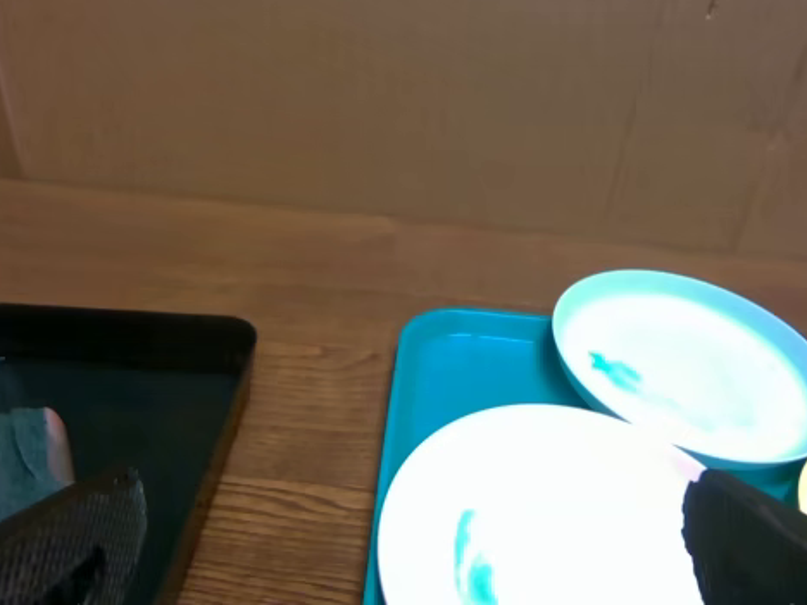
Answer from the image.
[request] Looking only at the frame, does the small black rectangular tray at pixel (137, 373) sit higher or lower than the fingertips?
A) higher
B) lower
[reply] A
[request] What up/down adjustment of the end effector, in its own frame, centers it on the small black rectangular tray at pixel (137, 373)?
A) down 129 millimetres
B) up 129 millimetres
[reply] A
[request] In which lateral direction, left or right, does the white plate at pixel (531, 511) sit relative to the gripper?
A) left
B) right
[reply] B
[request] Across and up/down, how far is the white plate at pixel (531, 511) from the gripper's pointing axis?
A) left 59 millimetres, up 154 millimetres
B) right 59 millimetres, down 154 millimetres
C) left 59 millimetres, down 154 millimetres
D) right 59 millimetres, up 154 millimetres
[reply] B
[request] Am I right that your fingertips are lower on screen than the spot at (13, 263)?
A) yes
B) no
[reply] A
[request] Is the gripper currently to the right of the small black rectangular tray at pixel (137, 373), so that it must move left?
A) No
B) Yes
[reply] B
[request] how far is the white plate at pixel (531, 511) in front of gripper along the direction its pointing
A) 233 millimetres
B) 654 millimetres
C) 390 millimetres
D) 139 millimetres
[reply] D
